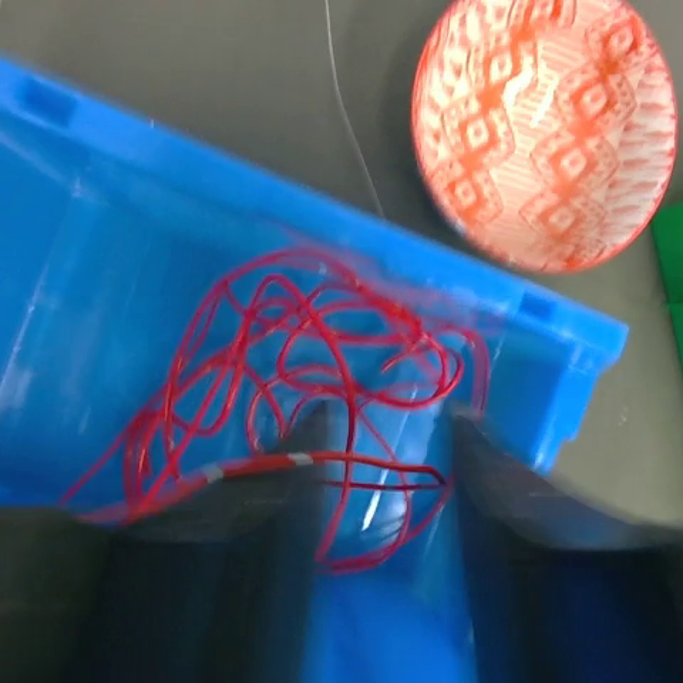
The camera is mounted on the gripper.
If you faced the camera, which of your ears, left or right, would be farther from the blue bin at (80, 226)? Left
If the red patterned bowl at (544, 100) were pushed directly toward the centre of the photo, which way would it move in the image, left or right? Left
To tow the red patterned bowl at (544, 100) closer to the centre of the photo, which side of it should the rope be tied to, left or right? Left
